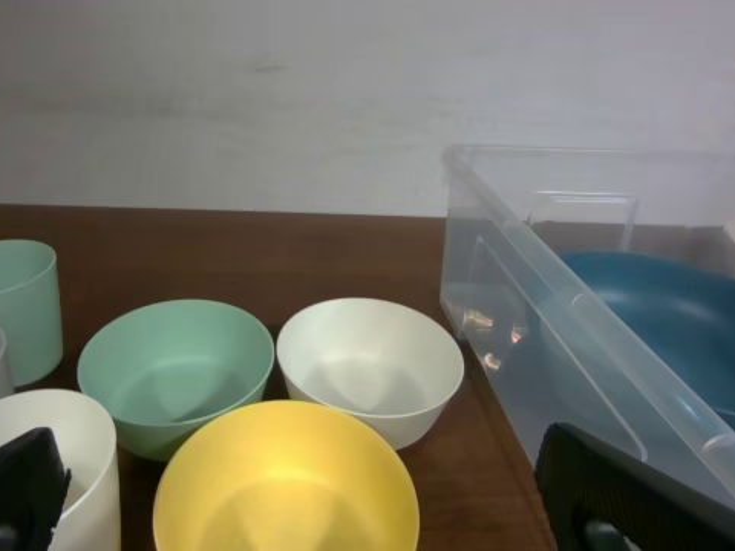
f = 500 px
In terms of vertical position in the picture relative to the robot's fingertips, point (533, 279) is further up.
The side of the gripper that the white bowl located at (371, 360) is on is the right.
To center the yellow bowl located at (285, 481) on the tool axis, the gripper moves 1.1 centimetres left and 15.7 centimetres down.
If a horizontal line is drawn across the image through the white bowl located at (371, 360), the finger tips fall below it.
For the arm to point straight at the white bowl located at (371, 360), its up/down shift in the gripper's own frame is 15.1 centimetres down.
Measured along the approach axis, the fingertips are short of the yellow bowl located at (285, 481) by 13.2 centimetres.
